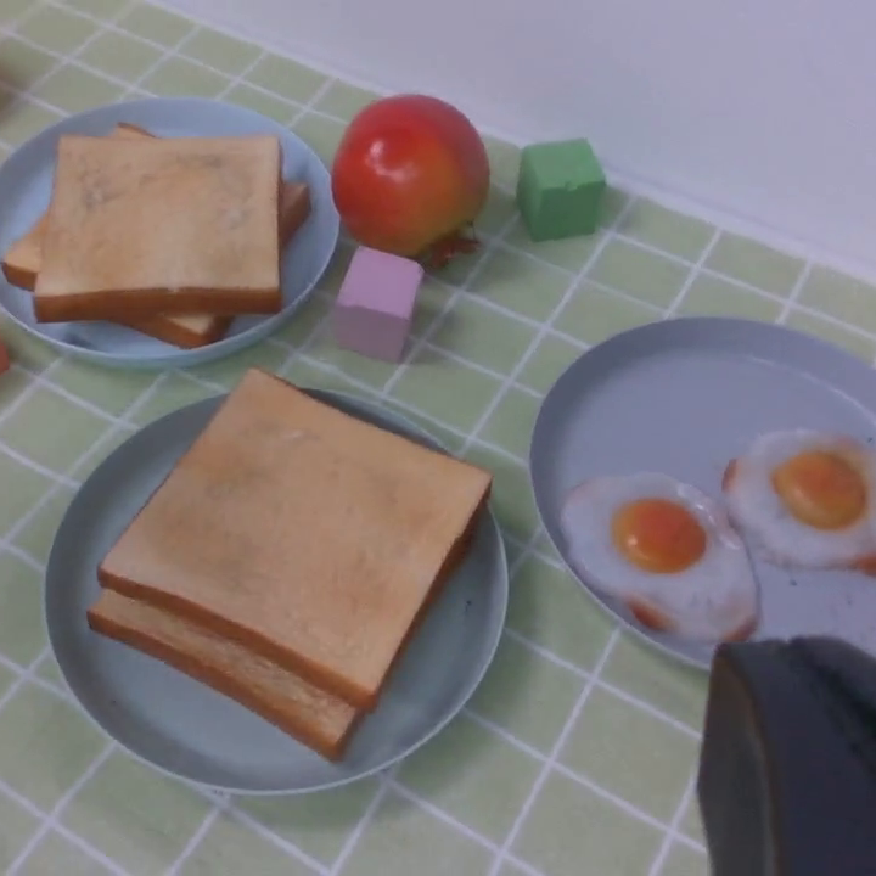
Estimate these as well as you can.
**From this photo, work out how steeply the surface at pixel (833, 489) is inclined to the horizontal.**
~4 degrees

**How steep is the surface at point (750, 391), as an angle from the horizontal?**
~3 degrees

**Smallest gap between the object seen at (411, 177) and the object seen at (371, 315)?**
~1 centimetre

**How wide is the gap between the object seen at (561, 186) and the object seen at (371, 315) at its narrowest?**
~8 centimetres

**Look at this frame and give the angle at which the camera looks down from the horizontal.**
~53 degrees

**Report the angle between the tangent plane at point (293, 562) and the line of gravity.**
~87 degrees

